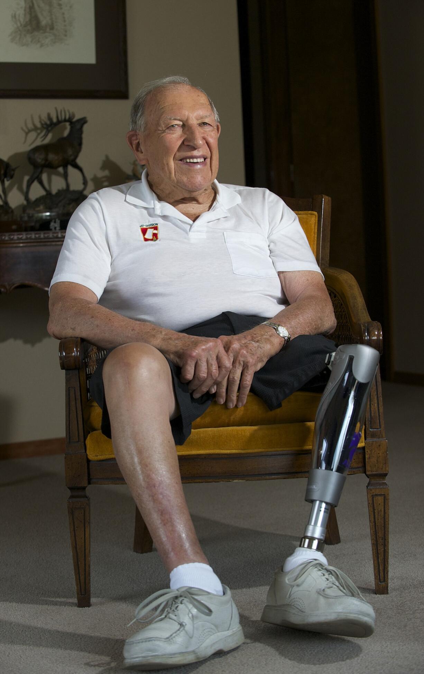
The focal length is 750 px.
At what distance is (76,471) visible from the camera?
158 cm

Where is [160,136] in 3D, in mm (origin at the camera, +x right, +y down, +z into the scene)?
(-130, -512, 1919)

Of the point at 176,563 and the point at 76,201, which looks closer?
the point at 176,563

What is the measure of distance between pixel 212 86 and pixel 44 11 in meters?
0.82

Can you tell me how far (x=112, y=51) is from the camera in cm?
343

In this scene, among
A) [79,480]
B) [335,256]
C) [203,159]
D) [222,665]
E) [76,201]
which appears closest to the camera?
[222,665]

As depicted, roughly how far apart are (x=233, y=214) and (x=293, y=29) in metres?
4.00

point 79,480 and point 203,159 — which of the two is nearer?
point 79,480

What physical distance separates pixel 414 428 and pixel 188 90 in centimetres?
223

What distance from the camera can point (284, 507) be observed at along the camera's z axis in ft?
7.90

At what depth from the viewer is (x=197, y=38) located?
3.57 meters

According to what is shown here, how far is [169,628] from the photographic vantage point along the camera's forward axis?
120cm

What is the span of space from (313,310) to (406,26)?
3950 millimetres

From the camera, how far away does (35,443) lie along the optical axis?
348cm

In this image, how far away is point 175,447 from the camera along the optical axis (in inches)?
56.1

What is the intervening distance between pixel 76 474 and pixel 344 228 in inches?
175

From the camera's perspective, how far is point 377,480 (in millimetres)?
1607

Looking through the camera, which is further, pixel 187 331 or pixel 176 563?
pixel 187 331

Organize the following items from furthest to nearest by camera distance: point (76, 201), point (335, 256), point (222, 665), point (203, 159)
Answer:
point (335, 256)
point (76, 201)
point (203, 159)
point (222, 665)

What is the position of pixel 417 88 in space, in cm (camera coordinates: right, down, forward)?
(135, -164, 496)

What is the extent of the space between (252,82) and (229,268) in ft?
13.8

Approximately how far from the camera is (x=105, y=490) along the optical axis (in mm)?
2791

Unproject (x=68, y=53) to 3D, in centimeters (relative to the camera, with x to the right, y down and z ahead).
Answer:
(-64, -128, 338)
